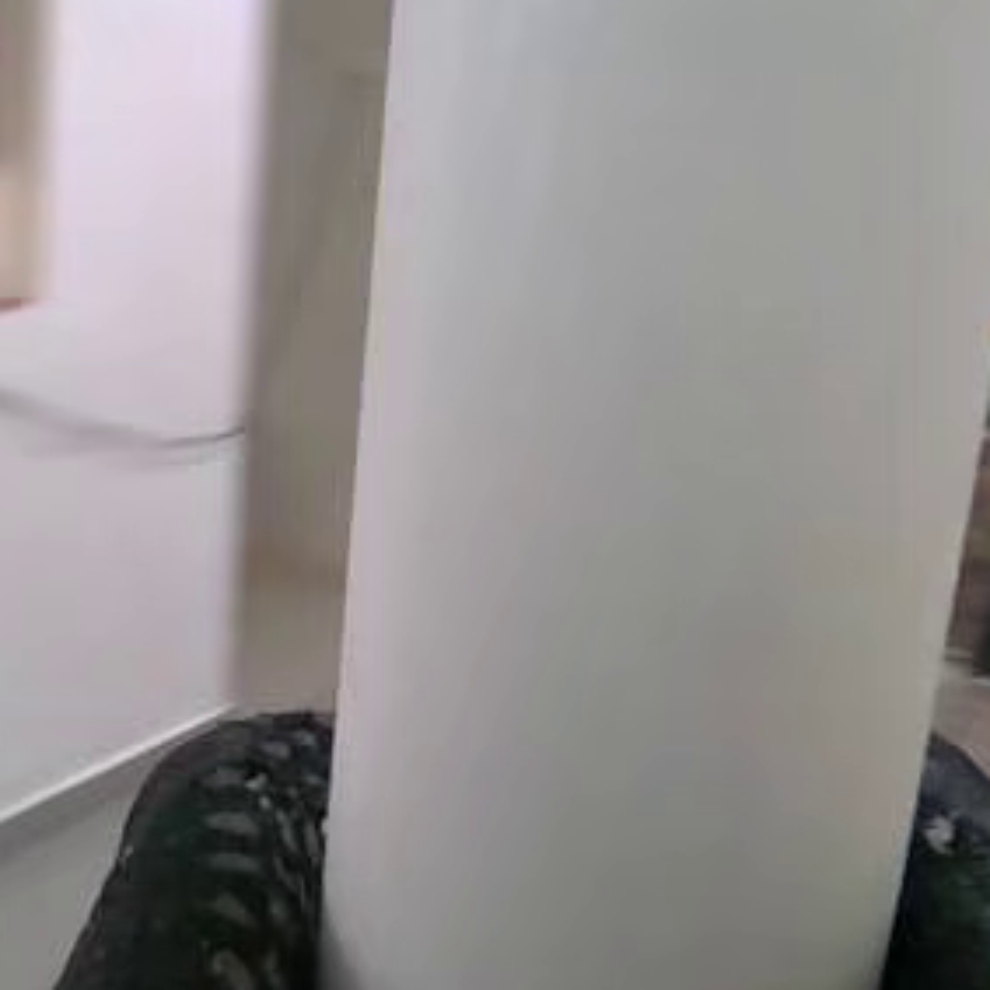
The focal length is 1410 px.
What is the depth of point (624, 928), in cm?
6.5
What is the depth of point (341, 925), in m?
0.072
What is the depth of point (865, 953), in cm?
7.1
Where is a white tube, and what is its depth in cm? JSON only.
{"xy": [711, 92], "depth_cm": 5.9}
